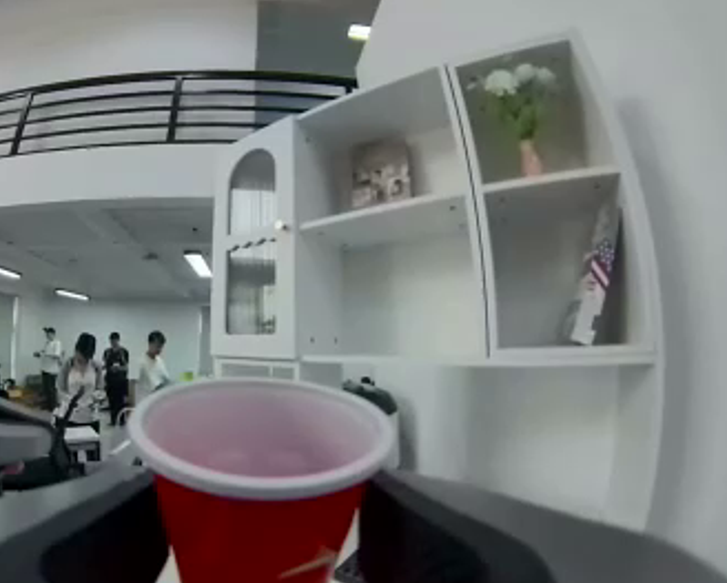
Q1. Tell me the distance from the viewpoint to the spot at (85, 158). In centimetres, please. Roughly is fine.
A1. 196 cm.

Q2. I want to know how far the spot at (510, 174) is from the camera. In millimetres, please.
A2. 735 mm.

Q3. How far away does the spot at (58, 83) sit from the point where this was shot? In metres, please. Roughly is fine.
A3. 2.04 m.

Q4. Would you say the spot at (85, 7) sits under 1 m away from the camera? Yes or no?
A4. No.

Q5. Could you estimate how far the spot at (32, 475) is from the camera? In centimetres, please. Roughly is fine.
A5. 116 cm.

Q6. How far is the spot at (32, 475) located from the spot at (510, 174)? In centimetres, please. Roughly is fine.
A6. 258 cm.

